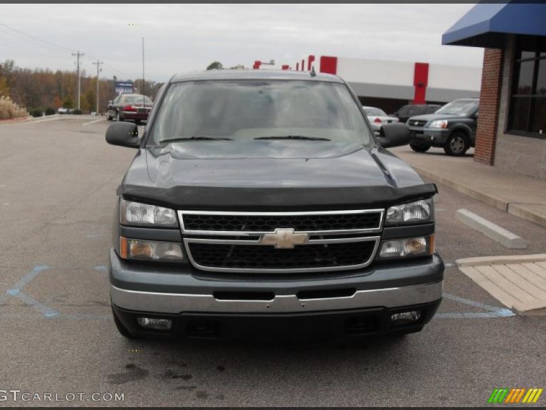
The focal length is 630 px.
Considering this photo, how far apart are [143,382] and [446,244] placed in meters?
4.58

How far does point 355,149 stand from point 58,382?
2.44 metres

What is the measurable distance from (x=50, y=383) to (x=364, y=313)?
1.83 meters

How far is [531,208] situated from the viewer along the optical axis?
8.85m

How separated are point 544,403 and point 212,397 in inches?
71.3

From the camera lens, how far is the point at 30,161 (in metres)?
14.3

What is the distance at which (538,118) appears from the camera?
1275cm

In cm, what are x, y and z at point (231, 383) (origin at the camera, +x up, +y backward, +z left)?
(-103, -362, 24)

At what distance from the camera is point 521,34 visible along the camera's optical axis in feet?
40.6

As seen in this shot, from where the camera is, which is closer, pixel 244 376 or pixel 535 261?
pixel 244 376

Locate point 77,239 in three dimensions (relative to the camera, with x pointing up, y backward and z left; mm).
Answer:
(-392, -7165, 2226)

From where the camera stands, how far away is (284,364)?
12.7 ft

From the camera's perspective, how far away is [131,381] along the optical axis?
363 centimetres

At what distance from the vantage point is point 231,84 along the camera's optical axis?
522 cm

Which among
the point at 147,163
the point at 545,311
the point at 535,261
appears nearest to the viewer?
the point at 147,163

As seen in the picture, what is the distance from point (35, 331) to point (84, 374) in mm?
866

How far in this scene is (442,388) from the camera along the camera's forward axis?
142 inches

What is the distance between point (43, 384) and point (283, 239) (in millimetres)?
1606

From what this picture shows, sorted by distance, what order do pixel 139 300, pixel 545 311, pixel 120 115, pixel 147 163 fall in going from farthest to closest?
pixel 120 115
pixel 545 311
pixel 147 163
pixel 139 300

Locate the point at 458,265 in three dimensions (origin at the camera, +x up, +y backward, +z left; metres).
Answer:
(-0.60, -6.24, -1.85)

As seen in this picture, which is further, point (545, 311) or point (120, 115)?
point (120, 115)

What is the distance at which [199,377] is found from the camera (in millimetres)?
3684
